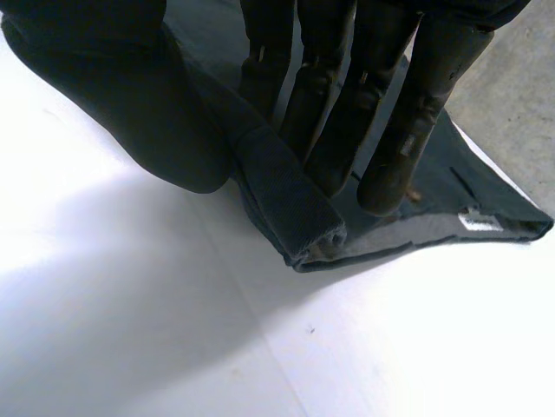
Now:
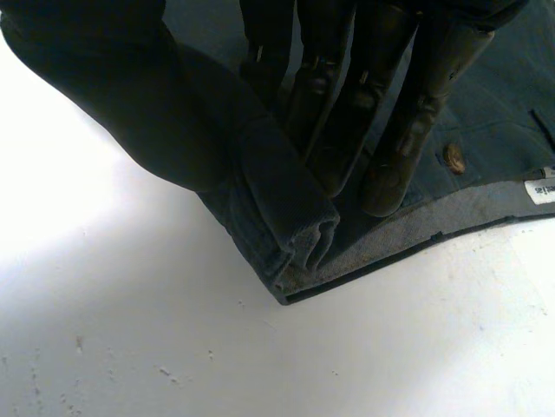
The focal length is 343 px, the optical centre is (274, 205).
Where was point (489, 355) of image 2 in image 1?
out of view
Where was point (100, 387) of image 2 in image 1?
out of view
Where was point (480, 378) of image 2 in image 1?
out of view
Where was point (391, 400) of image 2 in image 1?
out of view
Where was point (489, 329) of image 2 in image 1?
out of view
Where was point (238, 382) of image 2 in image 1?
out of view
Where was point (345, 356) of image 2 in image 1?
out of view
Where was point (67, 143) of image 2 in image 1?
out of view
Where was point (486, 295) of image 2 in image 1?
out of view
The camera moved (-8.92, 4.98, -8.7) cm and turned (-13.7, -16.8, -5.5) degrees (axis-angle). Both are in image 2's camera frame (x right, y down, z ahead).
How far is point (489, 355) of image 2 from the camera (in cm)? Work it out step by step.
Match in image 1: out of view, so can't triangulate
Estimated depth ≈ 17.0 cm
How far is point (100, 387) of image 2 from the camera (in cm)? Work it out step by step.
Match in image 1: out of view, so can't triangulate
Estimated depth ≈ 12.0 cm
